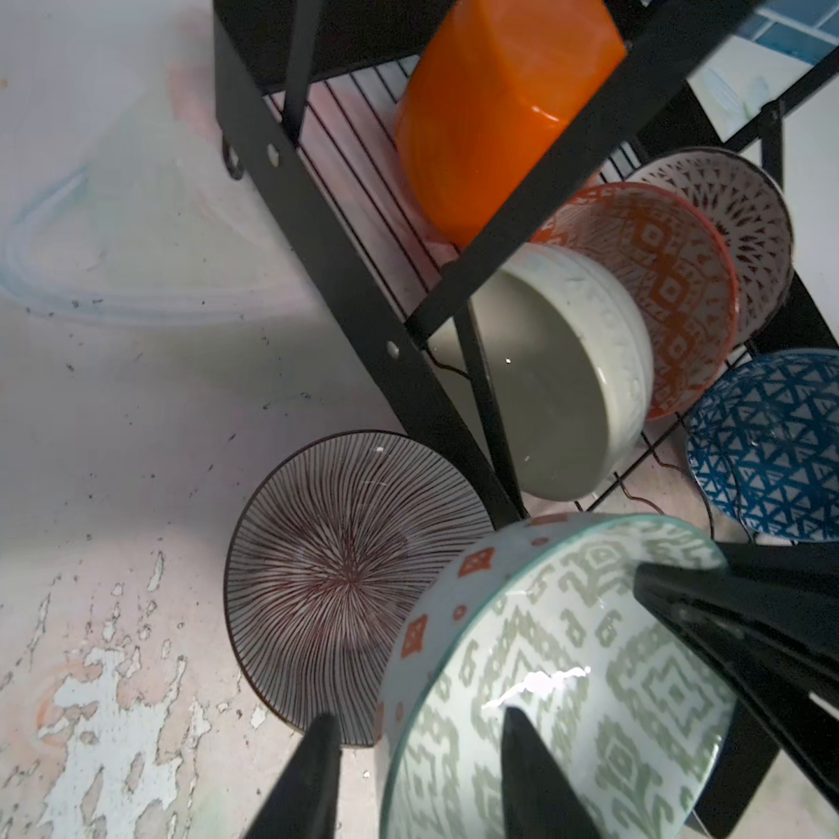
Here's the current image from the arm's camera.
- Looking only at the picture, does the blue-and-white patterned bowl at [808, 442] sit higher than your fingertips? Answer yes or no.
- Yes.
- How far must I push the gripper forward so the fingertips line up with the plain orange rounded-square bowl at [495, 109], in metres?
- About 0.174 m.
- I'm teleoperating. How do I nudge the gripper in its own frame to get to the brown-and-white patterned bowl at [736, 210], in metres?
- The gripper should go 0.166 m to the right, 0.086 m up and 0.202 m forward.
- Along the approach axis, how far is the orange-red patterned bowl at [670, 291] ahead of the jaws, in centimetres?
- 18.2 cm from the fingertips.
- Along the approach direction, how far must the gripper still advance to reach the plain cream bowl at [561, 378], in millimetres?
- Approximately 114 mm.
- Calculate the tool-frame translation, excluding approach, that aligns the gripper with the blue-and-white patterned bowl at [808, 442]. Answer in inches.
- The in-plane displacement from the gripper axis to the blue-and-white patterned bowl at [808, 442] amounts to 8.8 in to the right and 0.9 in down.
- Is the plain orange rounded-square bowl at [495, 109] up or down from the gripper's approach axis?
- It's up.
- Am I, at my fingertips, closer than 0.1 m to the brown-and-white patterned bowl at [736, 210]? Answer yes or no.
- no
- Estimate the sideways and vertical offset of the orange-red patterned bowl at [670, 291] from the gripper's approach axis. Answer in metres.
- The alignment correction needed for the orange-red patterned bowl at [670, 291] in gripper coordinates is 0.131 m to the right and 0.052 m up.
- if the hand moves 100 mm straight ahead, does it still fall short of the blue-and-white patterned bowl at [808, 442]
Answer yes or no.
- yes
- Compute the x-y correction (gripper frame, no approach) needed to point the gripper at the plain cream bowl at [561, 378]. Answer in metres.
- In the gripper frame, pointing the fingers straight at the plain cream bowl at [561, 378] calls for a shift of 0.059 m to the right and 0.031 m up.
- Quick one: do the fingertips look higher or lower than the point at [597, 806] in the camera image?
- In the camera image, the fingertips appear higher than the point at [597, 806].
